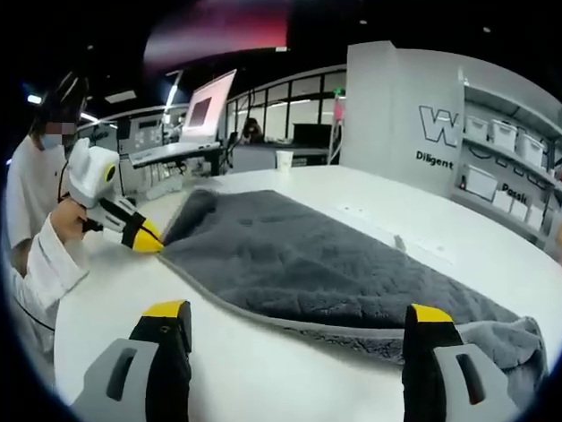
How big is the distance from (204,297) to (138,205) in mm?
403

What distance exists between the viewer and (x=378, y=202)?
479mm

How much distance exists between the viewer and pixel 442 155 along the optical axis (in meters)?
1.65

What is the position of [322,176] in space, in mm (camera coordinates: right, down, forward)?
(165, -137, 739)

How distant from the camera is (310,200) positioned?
1.530 feet

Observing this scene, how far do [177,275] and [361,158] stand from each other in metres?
2.79

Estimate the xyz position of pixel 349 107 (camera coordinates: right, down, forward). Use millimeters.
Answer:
(992, -1553, 2403)

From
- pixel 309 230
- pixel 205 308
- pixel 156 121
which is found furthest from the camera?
pixel 156 121

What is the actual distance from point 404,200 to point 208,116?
0.69 metres

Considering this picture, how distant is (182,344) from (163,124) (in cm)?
680.3

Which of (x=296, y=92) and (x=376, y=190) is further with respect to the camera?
(x=296, y=92)

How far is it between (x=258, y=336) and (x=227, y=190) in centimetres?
44.1

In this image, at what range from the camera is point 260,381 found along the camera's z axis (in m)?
0.10

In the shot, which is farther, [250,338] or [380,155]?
[380,155]

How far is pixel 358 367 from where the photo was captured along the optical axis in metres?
0.10

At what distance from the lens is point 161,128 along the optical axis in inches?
189.63

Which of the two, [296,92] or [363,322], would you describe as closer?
[363,322]

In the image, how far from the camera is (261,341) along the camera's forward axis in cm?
13.2

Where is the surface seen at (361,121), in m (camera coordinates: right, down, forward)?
(1.135, -1.314, 2.358)

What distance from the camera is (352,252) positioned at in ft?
0.84

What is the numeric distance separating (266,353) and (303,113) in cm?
451.7

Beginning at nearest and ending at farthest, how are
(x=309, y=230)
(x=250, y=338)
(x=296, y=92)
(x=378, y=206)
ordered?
(x=250, y=338), (x=309, y=230), (x=378, y=206), (x=296, y=92)

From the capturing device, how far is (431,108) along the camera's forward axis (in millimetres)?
1581
